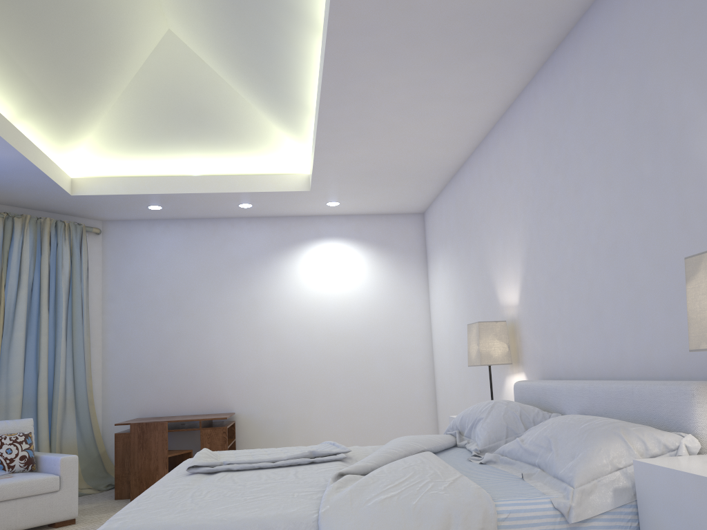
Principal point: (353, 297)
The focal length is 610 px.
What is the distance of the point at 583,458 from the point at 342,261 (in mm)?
4362

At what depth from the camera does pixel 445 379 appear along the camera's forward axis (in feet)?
18.5

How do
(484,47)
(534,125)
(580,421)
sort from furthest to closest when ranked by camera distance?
(534,125), (484,47), (580,421)

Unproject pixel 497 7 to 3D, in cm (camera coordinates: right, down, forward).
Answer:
(65, -131, 275)

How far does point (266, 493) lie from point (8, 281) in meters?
4.15

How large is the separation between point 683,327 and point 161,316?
4749 mm

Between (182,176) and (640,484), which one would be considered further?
(182,176)

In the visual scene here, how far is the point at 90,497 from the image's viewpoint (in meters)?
5.08

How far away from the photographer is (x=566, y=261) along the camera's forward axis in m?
3.11

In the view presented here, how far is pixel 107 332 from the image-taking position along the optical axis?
19.0ft

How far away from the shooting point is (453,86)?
350 centimetres

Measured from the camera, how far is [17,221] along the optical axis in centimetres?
524

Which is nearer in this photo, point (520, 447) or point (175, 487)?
point (175, 487)

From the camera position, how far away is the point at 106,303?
229 inches

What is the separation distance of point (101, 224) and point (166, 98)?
1.74 m

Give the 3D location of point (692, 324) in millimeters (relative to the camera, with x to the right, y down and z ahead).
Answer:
(968, 75, 1748)

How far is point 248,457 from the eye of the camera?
2767 millimetres

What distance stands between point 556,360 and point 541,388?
284 millimetres

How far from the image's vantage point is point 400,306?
6.11 meters

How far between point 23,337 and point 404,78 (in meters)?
3.85

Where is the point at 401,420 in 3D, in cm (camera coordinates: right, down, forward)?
(47, 120, 596)

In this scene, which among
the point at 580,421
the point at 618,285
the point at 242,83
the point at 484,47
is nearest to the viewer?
the point at 580,421
